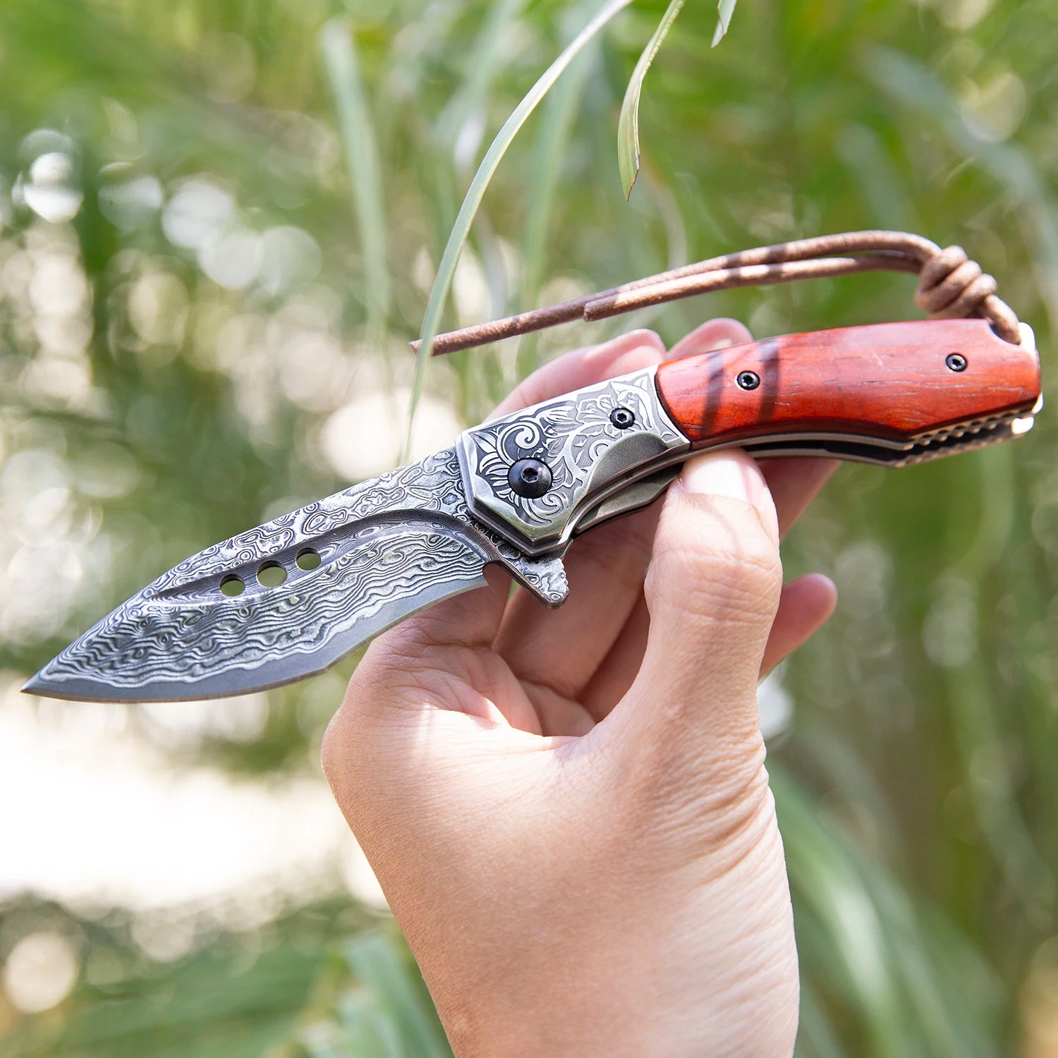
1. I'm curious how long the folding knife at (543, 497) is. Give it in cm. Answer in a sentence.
It's about 18.8 centimeters long.
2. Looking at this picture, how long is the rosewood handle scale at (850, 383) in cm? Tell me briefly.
Maybe 7.0 centimeters.
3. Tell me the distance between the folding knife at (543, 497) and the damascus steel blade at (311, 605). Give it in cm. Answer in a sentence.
I get 4.5 centimeters.
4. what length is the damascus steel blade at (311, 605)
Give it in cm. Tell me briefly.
Maybe 9.3 centimeters.
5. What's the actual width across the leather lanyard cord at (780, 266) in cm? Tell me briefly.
About 0.6 centimeters across.
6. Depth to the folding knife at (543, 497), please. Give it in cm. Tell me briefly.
Roughly 23.9 centimeters.
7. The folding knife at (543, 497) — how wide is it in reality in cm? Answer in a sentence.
I'd say 3.3 centimeters.
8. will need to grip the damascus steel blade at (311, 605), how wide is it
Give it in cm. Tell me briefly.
Approximately 2.6 centimeters.
